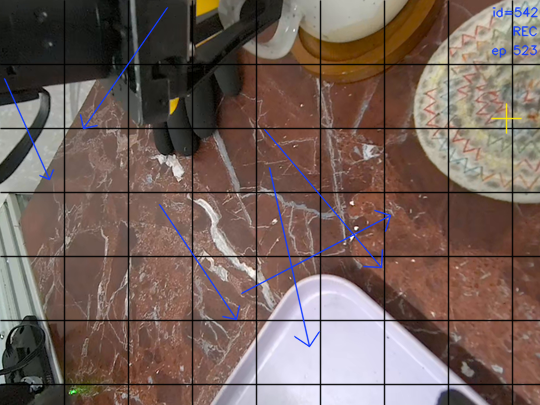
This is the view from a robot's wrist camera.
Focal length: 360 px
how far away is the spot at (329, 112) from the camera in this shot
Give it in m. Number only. 0.261
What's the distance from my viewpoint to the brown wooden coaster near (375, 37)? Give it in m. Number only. 0.240
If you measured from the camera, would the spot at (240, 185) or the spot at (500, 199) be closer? spot at (500, 199)
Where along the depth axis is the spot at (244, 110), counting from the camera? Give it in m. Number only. 0.307
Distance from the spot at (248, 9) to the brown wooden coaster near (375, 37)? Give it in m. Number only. 0.088
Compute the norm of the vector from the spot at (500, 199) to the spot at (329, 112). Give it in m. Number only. 0.116
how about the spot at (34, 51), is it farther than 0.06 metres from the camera yes
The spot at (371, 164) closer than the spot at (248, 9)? no
